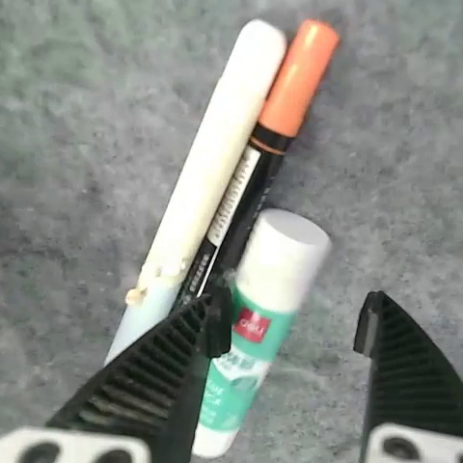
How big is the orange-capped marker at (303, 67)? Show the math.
Actual span ≈ 2.6 cm
Opposite edges: (275, 131), (323, 22)
Span in pixels = √((323 − 275)² + (131 − 22)²) = 119 px
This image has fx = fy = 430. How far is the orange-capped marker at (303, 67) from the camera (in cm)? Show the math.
Distance from the camera = focal length × actual span / span in pixels = 430 × 2.6 / 119 = 9.4 cm
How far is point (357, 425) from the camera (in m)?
0.16
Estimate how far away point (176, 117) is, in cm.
11.3
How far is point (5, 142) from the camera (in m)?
0.12
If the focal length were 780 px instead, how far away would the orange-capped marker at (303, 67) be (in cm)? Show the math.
Distance from the camera = focal length × actual span / span in pixels = 780 × 2.6 / 119 = 17.0 cm
